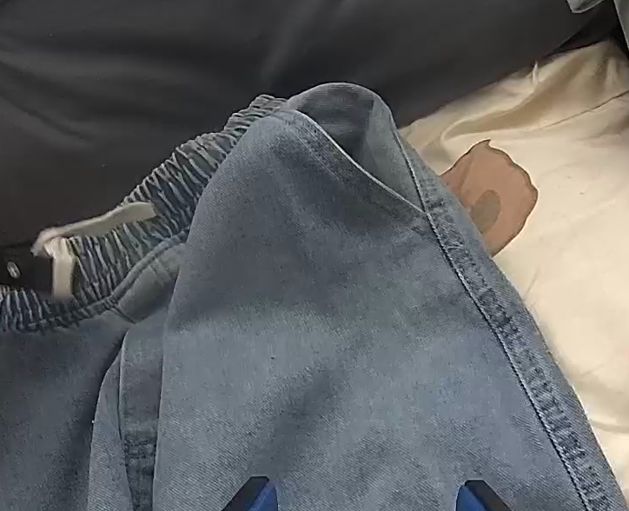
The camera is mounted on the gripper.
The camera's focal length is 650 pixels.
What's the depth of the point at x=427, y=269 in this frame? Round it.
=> 33 cm
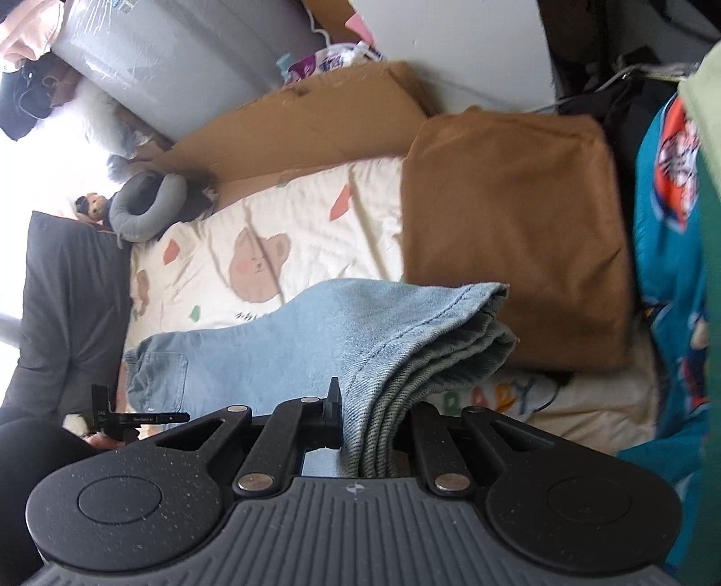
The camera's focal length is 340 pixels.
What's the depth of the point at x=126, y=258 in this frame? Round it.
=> 91 cm
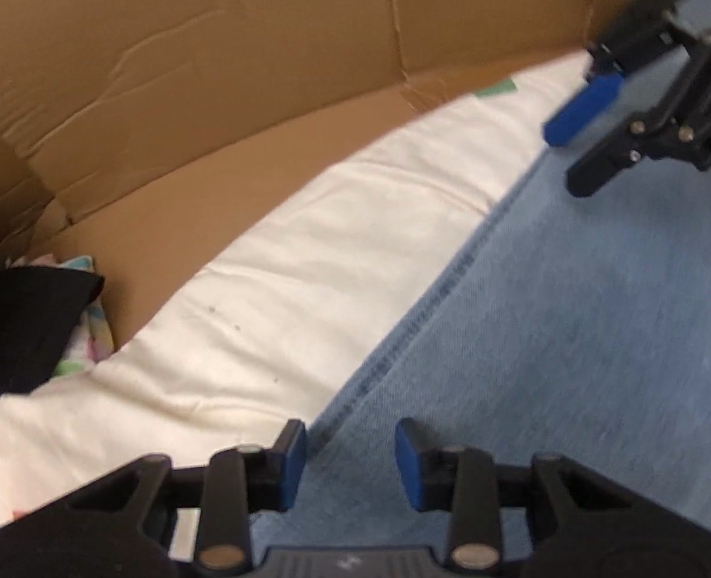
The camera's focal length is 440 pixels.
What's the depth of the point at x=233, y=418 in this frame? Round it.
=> 20 cm
